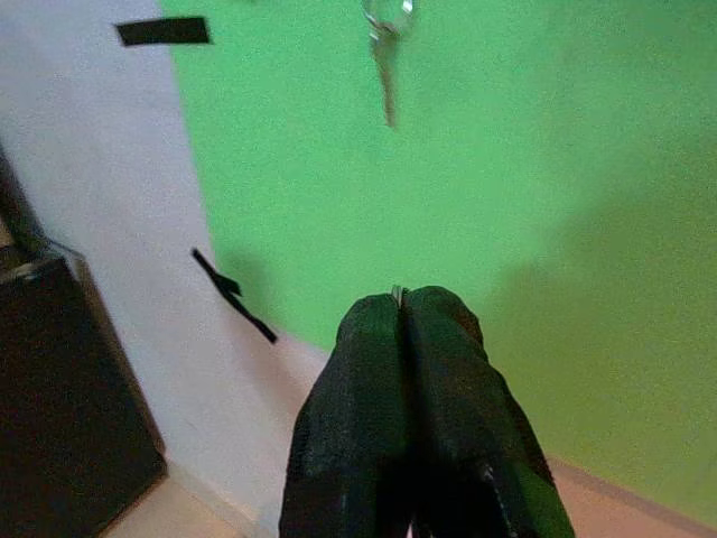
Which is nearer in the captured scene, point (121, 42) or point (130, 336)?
point (121, 42)

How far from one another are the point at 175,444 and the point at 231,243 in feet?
1.963

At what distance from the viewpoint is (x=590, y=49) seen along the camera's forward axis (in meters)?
0.191

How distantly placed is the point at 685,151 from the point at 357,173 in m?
0.168

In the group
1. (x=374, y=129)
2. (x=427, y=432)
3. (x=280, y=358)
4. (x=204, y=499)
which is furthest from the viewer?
(x=204, y=499)

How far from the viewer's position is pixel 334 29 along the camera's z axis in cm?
24.8

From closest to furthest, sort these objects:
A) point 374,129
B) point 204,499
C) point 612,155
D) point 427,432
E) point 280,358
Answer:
1. point 427,432
2. point 612,155
3. point 374,129
4. point 280,358
5. point 204,499

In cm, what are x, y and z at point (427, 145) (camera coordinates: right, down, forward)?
(3.8, -6.5, 25.1)

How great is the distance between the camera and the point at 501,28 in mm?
205

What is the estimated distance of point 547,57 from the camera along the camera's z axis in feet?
0.660

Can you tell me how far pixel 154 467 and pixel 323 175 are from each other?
80.3cm

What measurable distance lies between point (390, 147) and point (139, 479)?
0.860 m

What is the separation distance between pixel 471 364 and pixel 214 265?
40.8 centimetres

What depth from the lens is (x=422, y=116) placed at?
24.4cm

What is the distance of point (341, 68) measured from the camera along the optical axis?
0.843 feet

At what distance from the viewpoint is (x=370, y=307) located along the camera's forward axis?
0.083m

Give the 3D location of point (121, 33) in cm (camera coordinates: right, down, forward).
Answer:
(-18.6, -18.0, 35.4)

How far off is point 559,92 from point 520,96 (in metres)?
0.017

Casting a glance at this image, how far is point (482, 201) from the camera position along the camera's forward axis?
25.0cm

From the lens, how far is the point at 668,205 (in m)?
0.203

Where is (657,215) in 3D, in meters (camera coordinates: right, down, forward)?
(0.137, -0.022, 0.207)

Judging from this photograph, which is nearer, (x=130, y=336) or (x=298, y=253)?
(x=298, y=253)

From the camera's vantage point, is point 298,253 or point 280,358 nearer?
point 298,253
